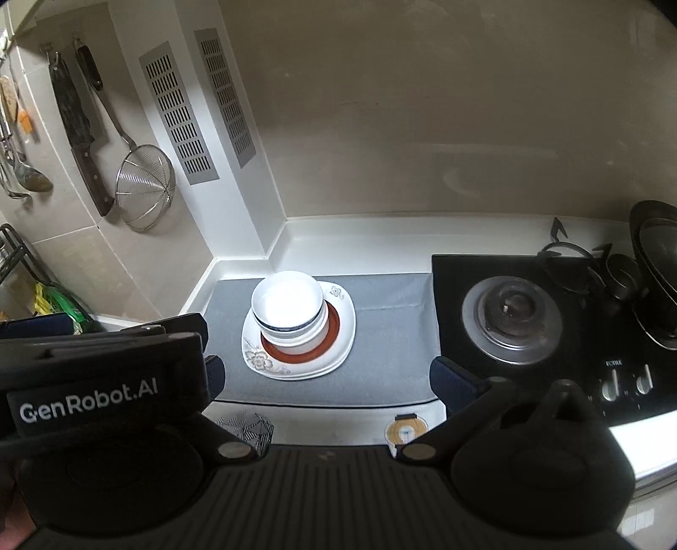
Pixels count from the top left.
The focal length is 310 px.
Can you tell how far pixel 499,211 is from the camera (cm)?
Close to 64.7 cm.

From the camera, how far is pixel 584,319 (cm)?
Somewhere near 46.1 cm.

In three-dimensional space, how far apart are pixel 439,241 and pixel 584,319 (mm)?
Around 377 mm, point to point.

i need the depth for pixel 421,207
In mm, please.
Approximately 695 mm.

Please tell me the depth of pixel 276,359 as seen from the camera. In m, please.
Looks like 0.540 m.

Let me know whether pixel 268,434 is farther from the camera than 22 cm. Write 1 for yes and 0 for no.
1

